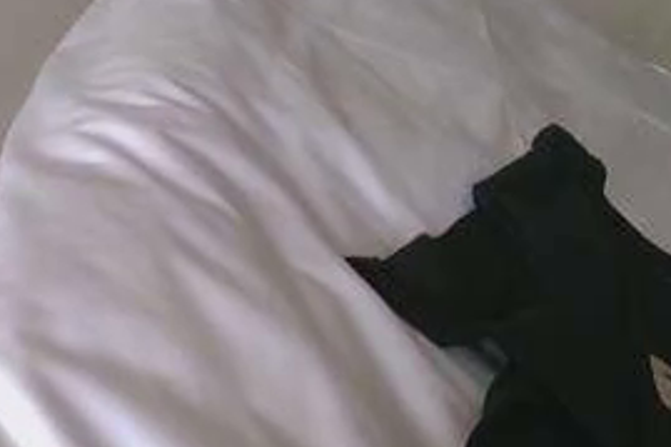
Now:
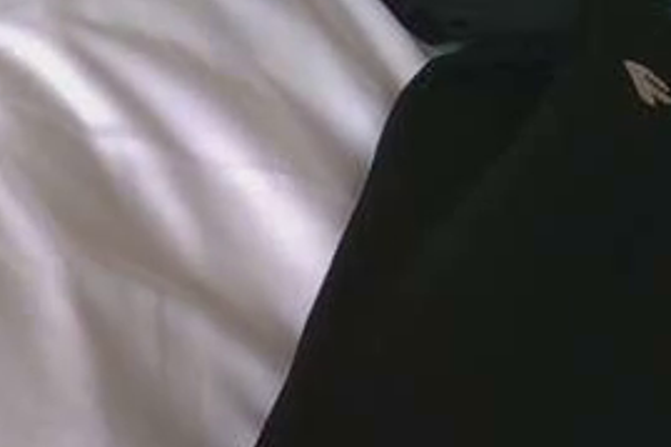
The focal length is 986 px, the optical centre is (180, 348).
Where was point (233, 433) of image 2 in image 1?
out of view
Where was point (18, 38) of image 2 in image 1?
out of view
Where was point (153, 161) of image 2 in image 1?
out of view
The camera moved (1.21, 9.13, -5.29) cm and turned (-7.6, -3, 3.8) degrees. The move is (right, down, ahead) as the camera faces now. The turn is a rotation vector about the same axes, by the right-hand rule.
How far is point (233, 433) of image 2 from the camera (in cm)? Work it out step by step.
In image 1: out of view, so can't triangulate
Depth ~ 28.8 cm
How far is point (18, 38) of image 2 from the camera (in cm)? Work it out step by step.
In image 1: out of view, so can't triangulate
Depth ~ 40.3 cm
